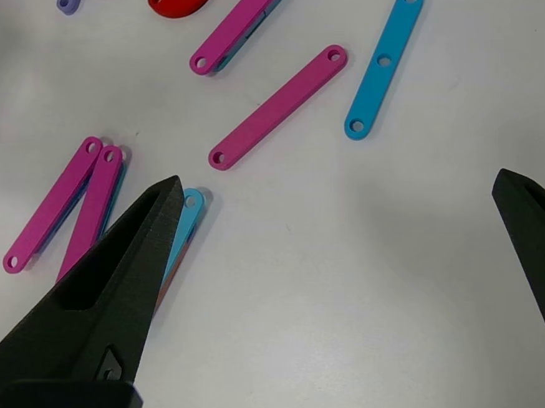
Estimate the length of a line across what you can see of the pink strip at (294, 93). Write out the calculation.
Real size ≈ 12.8 cm
Opposite edges: (212, 166), (344, 49)
Size in the image = √((344 − 212)² + (166 − 49)²) = 176 px
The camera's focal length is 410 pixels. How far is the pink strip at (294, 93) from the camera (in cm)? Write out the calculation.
Distance = focal length × real size ÷ size in the image = 410 × 12.8 ÷ 176 = 29.8 cm
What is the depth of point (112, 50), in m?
0.350
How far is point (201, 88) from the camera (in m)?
0.322
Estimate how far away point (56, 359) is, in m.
0.067
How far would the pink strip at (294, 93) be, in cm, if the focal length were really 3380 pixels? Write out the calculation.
Distance = focal length × real size ÷ size in the image = 3380 × 12.8 ÷ 176 = 245.8 cm
